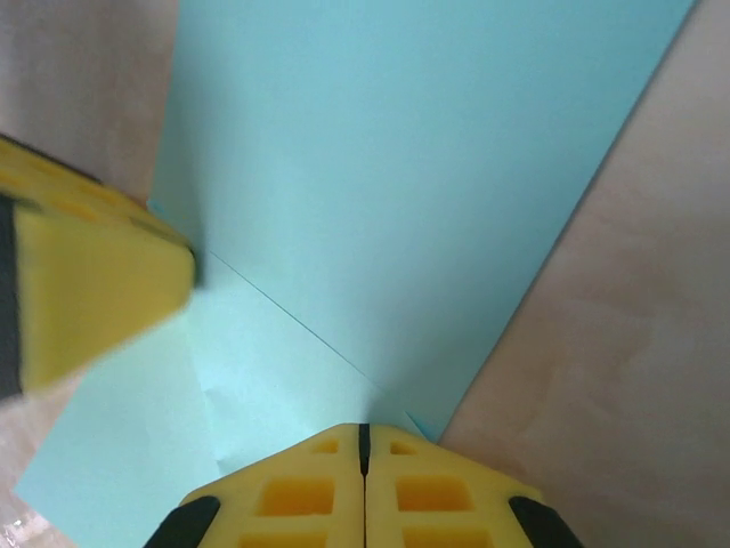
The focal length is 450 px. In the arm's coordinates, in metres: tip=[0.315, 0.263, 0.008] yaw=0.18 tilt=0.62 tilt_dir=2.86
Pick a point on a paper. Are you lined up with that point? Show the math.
Paper: pixel (386, 160)
Where the gripper would land if it went straight down: (369, 447)
Error right in the picture ≈ 0.003 m
Error up in the picture ≈ 0.058 m
Picture right, in the arm's axes = (cos(yaw), sin(yaw)) = (cos(0.18), sin(0.18)) = (0.984, 0.179)
Picture up, in the arm's axes = (-sin(yaw), cos(yaw)) = (-0.179, 0.984)
Move = error right × picture right + error up × picture up = 0.003 × (0.984, 0.179) + 0.058 × (-0.179, 0.984) = (-0.007, 0.058) m
Target = tip + move = (0.315, 0.263) + (-0.007, 0.058) = (0.308, 0.321) m
Length of the move = √((-0.007)² + 0.058²) = 0.058 m
Lined up (within 0.02 m)? 0.058 ≥ 0.02, so no
